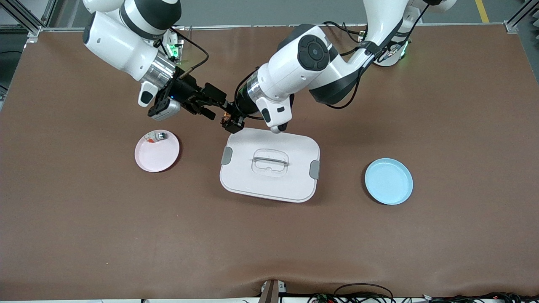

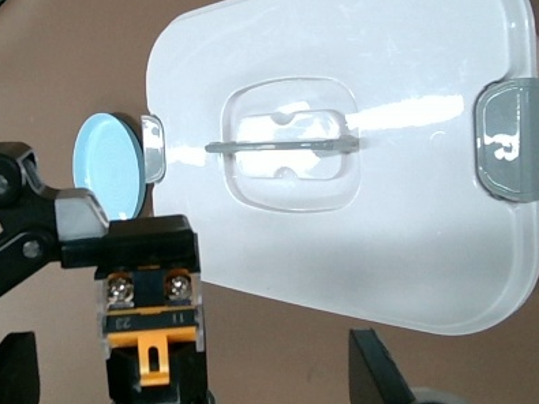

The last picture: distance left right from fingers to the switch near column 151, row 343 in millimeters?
9 millimetres to the left.
